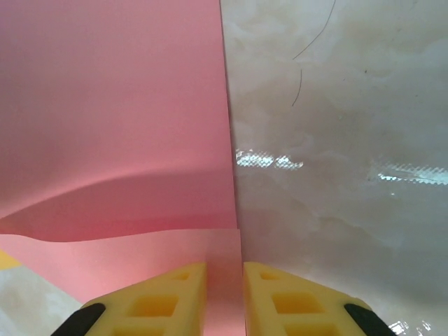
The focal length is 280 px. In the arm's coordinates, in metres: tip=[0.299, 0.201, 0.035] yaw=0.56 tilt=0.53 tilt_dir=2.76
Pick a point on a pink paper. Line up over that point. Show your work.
Pink paper: at (115, 134)
Going straight down, the gripper lands at: (246, 250)
Error right in the picture ≈ -0.065 m
Error up in the picture ≈ 0.053 m
Picture right, in the arm's axes = (cos(yaw), sin(yaw)) = (cos(0.56), sin(0.56)) = (0.847, 0.531)
Picture up, in the arm's axes = (-sin(yaw), cos(yaw)) = (-0.531, 0.847)
Move = error right × picture right + error up × picture up = -0.065 × (0.847, 0.531) + 0.053 × (-0.531, 0.847) = (-0.083, 0.010) m
Goal = tip + move = (0.299, 0.201) + (-0.083, 0.010) = (0.216, 0.211) m
Length of the move = √((-0.083)² + 0.010²) = 0.084 m
Lined up before moving (within 0.02 m)? 0.084 ≥ 0.02, so no
